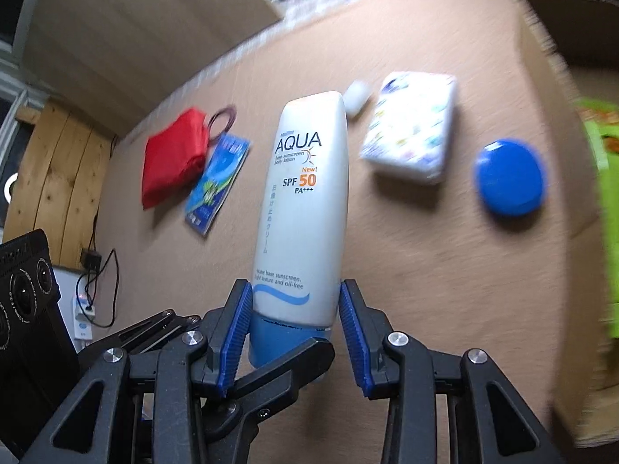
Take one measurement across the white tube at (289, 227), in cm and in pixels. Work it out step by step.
Real size ~ 3.8 cm
Opposite edges: (259, 225), (344, 233)
Size in pixels = sqrt((344 - 259)**2 + (233 - 225)**2) = 85 px
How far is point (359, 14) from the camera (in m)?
0.24
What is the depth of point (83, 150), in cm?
59.1
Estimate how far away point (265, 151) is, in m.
0.27
